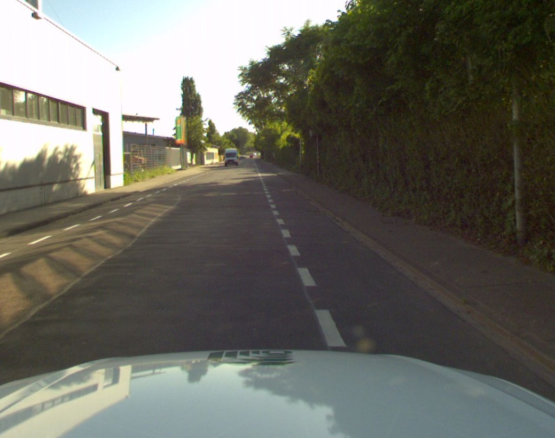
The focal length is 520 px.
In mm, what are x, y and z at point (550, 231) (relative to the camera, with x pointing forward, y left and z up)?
(7268, -3617, -129)

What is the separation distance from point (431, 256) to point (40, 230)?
350 inches

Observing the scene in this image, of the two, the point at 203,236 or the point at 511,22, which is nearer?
the point at 511,22

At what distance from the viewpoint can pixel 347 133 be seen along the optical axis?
18022 millimetres

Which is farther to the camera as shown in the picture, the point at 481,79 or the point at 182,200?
the point at 182,200

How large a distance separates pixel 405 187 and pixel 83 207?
1105 cm

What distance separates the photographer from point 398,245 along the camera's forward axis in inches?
335

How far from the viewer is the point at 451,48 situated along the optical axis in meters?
7.79

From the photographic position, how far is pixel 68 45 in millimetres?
21768

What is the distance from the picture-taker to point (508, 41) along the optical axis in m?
6.34

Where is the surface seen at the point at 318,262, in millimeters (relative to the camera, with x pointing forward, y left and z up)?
(7305, -526, -562)

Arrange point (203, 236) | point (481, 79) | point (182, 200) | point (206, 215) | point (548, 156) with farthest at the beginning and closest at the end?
1. point (182, 200)
2. point (206, 215)
3. point (203, 236)
4. point (481, 79)
5. point (548, 156)

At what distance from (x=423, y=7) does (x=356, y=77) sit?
13.6 feet

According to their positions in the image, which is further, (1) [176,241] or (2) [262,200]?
(2) [262,200]

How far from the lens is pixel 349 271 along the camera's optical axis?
6800 mm

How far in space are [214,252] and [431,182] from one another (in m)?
5.43

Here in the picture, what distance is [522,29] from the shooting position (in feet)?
19.4

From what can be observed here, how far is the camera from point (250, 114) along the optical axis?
35.6m

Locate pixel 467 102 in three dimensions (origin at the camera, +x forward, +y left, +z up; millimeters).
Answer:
(8854, -3185, 1977)

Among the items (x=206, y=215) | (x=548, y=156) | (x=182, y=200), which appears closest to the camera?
(x=548, y=156)

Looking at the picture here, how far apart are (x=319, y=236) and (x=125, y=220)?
5164mm

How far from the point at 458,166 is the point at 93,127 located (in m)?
20.9

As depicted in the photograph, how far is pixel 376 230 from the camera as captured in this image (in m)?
10.2
